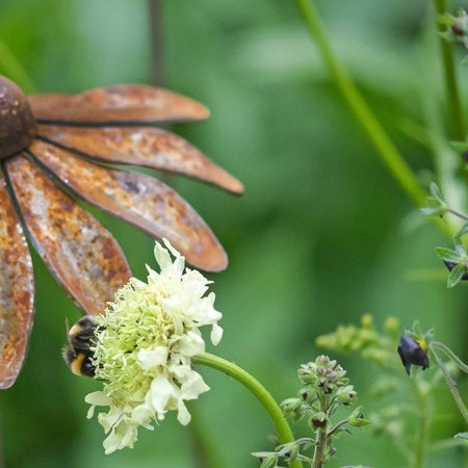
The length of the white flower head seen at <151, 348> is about 4.6 cm.
